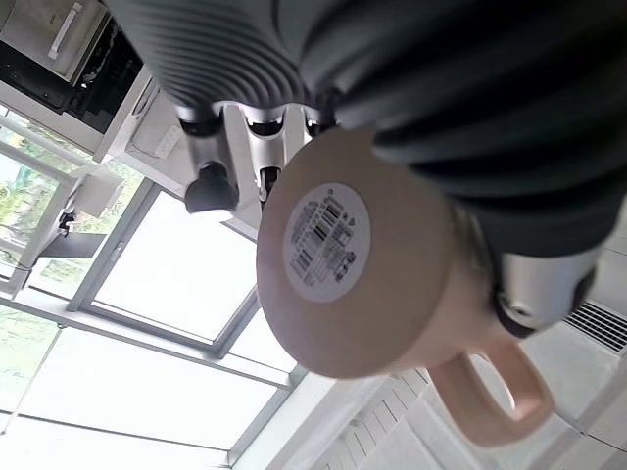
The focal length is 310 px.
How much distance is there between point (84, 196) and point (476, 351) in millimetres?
1712

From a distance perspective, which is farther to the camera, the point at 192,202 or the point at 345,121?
the point at 192,202

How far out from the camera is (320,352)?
88mm

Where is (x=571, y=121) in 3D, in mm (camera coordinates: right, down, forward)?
(39, -21, 48)

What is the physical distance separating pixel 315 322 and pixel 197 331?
8.256 ft

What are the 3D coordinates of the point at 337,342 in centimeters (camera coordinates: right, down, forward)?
(0.5, 2.5, 8.5)

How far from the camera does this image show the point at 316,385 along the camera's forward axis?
2.282 metres

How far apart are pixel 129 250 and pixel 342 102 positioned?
2331 mm

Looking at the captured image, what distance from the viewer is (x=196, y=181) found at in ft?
0.367

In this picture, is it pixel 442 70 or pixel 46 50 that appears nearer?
pixel 442 70

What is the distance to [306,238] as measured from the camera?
3.73 inches

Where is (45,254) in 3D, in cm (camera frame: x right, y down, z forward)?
(-120.8, 0.5, 135.0)

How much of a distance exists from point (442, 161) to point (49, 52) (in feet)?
4.293

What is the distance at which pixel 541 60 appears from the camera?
0.149 ft

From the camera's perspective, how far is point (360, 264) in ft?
0.271

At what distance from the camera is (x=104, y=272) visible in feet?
6.573

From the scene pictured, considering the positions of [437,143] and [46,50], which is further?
[46,50]

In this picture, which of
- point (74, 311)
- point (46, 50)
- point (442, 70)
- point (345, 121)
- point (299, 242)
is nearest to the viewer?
point (442, 70)

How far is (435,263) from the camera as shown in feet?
0.237

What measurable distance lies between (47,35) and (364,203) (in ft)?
4.226

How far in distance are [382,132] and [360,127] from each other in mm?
16

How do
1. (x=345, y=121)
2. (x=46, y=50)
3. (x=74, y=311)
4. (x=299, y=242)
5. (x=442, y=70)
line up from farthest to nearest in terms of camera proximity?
(x=74, y=311) > (x=46, y=50) > (x=299, y=242) > (x=345, y=121) > (x=442, y=70)

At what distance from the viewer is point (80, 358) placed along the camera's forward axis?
201.4cm
